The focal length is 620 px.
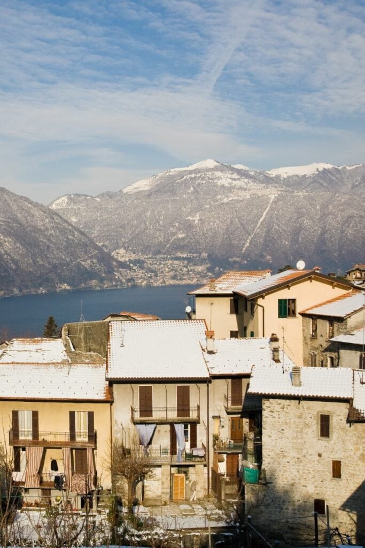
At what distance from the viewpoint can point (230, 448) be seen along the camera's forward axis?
34688 millimetres

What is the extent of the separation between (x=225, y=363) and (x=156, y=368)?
405cm

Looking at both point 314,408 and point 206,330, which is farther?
point 206,330

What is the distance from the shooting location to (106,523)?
3056cm

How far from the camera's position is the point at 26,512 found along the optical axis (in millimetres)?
29672

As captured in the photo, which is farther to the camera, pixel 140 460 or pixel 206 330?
pixel 206 330

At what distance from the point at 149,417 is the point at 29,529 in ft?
28.4

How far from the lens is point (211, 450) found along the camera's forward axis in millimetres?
35000

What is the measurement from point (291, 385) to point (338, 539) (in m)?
7.16

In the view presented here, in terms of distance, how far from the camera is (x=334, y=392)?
94.9 ft

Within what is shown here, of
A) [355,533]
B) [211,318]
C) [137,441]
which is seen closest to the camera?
[355,533]

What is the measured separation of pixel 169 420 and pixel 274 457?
7286 millimetres

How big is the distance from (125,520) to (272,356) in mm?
12382

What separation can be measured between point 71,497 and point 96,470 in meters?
1.96

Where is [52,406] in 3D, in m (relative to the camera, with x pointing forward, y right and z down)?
(34.72, -7.30, 7.43)

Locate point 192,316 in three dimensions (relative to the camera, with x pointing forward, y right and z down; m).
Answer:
(55.50, 0.86, 3.80)

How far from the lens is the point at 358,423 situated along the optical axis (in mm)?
28641

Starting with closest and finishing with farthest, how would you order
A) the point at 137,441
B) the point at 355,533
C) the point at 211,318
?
the point at 355,533
the point at 137,441
the point at 211,318

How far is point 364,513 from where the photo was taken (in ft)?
93.3

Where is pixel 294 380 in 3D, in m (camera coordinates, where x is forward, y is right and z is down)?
(29.75, 5.35, 5.11)

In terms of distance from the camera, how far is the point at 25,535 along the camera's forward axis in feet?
94.7

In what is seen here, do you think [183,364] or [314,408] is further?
[183,364]

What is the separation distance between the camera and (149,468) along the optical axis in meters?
34.3
